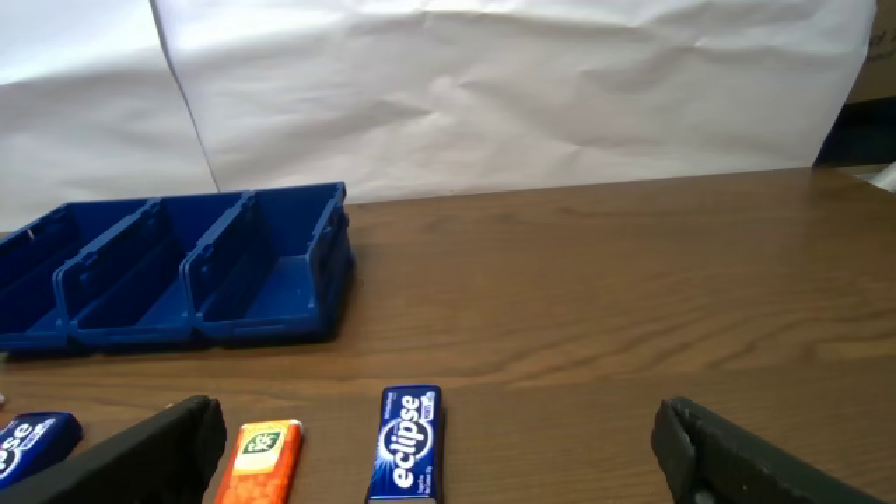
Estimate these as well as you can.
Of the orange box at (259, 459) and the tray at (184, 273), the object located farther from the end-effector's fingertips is the tray.
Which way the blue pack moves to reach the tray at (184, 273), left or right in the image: left.
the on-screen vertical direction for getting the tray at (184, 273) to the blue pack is down
